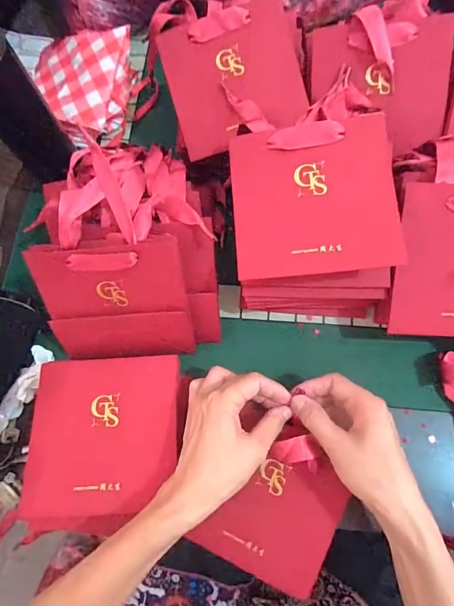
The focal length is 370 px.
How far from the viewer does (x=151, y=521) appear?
0.906ft

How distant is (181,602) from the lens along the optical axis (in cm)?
37.3

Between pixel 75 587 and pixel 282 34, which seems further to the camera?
pixel 282 34

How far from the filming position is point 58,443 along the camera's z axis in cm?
34.1

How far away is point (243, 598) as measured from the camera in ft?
1.343

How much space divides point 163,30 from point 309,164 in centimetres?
22.8

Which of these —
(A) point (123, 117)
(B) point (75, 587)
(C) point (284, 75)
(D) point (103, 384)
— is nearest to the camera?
(B) point (75, 587)

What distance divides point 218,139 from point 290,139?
0.100 meters

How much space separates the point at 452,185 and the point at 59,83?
0.495 metres

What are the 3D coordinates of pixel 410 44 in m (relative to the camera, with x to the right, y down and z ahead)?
(0.191, -0.267, 0.381)

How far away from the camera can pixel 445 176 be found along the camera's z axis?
32.7 centimetres

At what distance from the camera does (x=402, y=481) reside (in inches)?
11.11

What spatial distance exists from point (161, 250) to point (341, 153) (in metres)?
0.184

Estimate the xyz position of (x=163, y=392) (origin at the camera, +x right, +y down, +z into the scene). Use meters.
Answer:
(-0.063, 0.088, 0.361)

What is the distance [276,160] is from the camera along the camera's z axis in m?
0.335

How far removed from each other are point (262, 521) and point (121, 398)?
0.178m

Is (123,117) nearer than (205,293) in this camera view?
No

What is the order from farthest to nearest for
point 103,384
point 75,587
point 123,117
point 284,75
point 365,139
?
1. point 123,117
2. point 284,75
3. point 103,384
4. point 365,139
5. point 75,587

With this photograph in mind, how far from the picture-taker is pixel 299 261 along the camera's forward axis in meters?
0.316

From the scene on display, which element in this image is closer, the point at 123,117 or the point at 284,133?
the point at 284,133

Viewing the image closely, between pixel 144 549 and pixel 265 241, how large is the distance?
260 mm

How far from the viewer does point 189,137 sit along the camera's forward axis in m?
0.405

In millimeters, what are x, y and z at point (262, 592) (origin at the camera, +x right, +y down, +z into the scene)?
(39, 322, 408)
